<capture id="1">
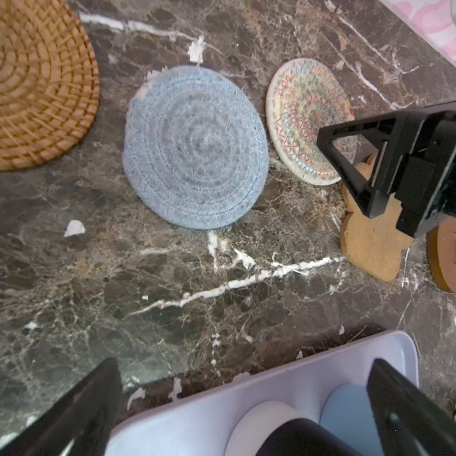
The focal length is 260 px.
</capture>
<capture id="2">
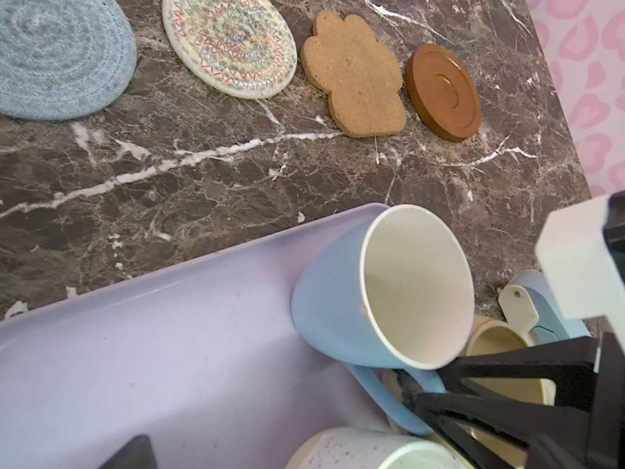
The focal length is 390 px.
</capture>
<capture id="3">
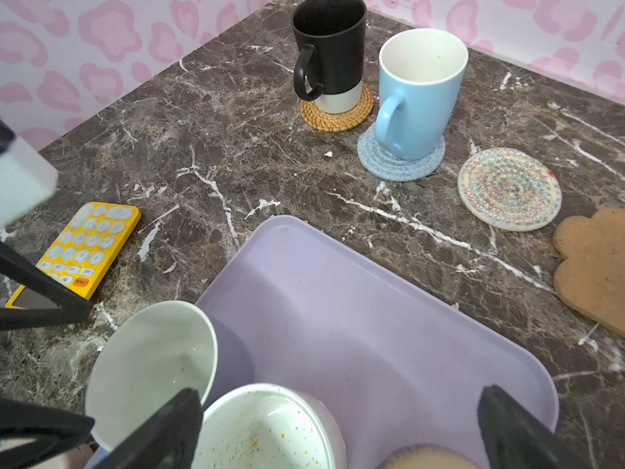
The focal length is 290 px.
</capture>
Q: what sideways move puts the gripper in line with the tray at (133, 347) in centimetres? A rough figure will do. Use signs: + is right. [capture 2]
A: -11
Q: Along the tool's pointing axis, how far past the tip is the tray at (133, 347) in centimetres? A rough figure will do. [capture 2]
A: 11
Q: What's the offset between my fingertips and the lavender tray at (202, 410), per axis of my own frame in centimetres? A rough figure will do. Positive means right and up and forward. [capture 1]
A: -3, -9, 4
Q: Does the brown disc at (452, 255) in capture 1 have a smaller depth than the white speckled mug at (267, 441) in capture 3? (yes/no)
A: No.
